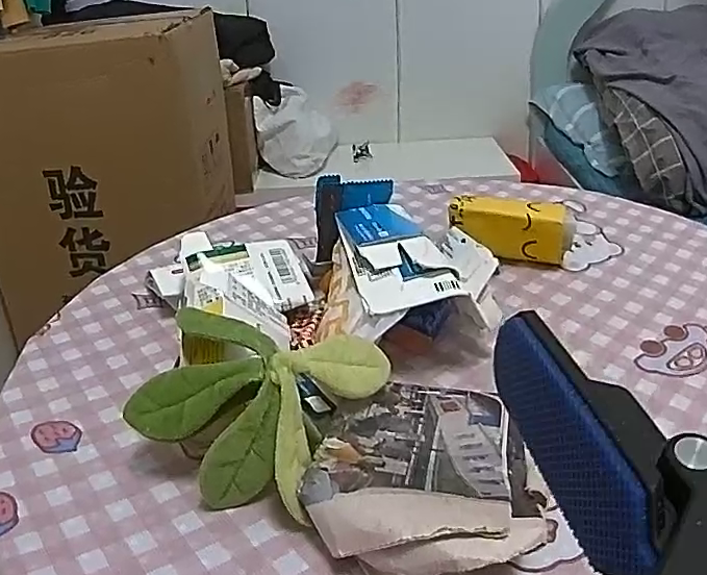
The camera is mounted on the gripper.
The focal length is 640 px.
Need to know the nearer one: the spot at pixel (160,88) or the spot at pixel (594,403). Use a full sentence.
Answer: Looking at the spot at pixel (160,88) and the spot at pixel (594,403), what sits nearer the lens is the spot at pixel (594,403).
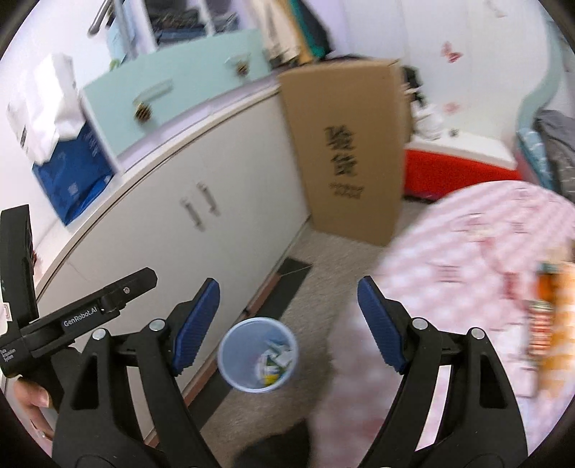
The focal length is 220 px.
Need to know the nearer one: the spot at pixel (191,166) or the spot at pixel (113,228). Use a full sentence.
Answer: Looking at the spot at pixel (191,166) and the spot at pixel (113,228), what sits nearer the lens is the spot at pixel (113,228).
